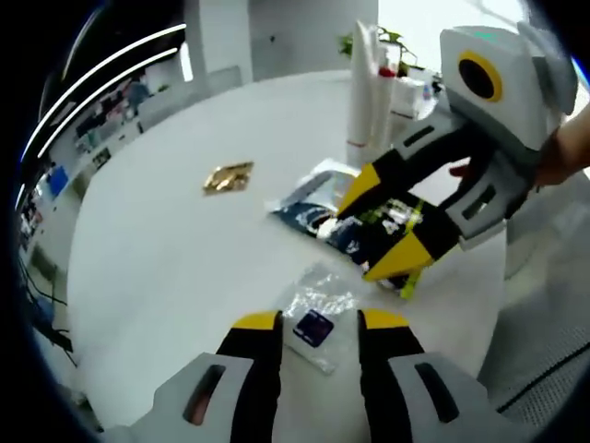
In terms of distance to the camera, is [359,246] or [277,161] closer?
[359,246]

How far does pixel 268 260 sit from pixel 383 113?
0.684 feet

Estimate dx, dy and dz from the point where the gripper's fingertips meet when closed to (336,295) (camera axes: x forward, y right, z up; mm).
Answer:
(16, 19, -1)

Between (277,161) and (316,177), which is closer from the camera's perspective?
(316,177)

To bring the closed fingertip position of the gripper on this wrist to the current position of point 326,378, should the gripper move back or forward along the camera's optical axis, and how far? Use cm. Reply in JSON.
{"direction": "back", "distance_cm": 2.3}

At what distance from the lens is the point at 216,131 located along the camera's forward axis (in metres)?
0.364

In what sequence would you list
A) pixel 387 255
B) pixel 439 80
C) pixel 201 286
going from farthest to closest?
pixel 439 80 > pixel 201 286 > pixel 387 255

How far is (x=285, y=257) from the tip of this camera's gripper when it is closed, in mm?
51

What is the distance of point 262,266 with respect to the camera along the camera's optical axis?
0.158 metres

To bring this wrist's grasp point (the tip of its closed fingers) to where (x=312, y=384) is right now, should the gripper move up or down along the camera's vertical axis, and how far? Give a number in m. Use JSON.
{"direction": "down", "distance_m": 0.053}

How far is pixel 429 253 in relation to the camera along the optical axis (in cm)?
9.7

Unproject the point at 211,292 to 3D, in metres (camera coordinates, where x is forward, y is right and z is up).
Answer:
(0.142, -0.087, -0.054)

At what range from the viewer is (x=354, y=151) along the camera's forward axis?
0.229 metres

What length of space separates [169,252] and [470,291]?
303 mm

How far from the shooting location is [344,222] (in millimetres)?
180

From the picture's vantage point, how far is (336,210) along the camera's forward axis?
189 millimetres

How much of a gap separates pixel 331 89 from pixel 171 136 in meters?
0.571

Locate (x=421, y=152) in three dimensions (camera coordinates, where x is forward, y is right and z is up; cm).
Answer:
(11.0, 7.2, 5.0)

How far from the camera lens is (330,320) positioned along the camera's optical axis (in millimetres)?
128

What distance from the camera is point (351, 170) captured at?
0.236 m

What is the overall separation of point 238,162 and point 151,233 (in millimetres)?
159

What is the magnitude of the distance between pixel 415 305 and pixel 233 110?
619 mm

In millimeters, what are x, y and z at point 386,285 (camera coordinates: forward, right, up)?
(142, 57, -46)

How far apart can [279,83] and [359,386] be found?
1.037 m

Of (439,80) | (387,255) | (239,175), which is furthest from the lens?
(439,80)

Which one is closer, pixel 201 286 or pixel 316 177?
pixel 201 286

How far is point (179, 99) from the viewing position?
702 mm
